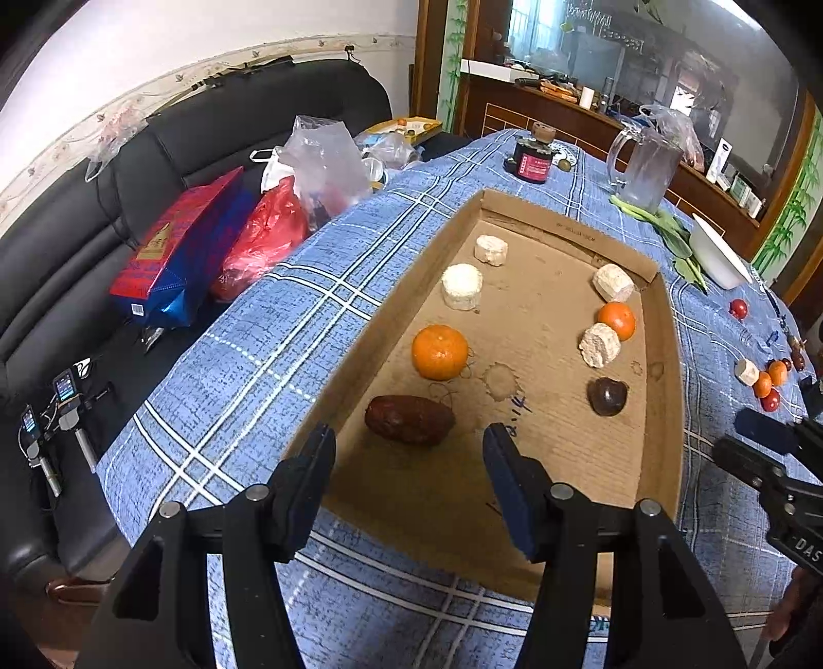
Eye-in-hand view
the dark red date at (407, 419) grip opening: 2.5 cm.
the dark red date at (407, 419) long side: 4.6 cm.
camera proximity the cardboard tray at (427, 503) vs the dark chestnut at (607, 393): The cardboard tray.
